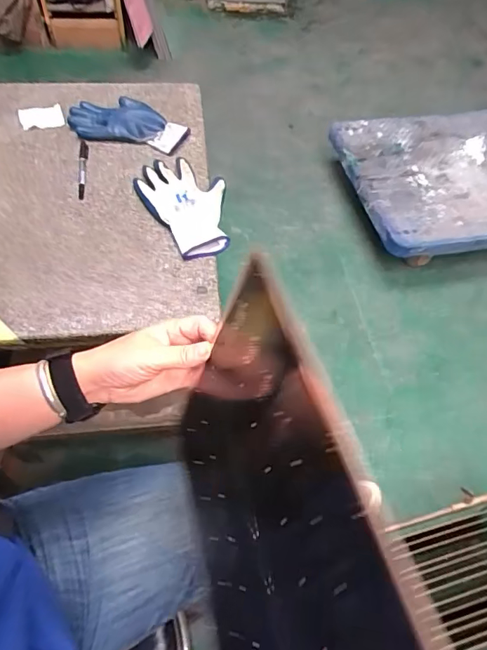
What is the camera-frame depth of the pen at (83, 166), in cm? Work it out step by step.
Opposite edges: (84, 140), (82, 200)
Real size parallel to the image plane: about 10.4 cm
Size in pixels = sqrt((84 - 82)^2 + (200 - 140)^2) = 60 px
Focal length: about 470 px
Distance = focal length * real size / size in pixels = 470 * 10.4 / 60 = 81.5 cm
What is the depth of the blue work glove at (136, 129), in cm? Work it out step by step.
Opposite edges: (68, 112), (189, 133)
Real size parallel to the image plane: about 23.1 cm
Size in pixels = sqrt((189 - 68)^2 + (133 - 112)^2) = 123 px
Distance = focal length * real size / size in pixels = 470 * 23.1 / 123 = 88.3 cm
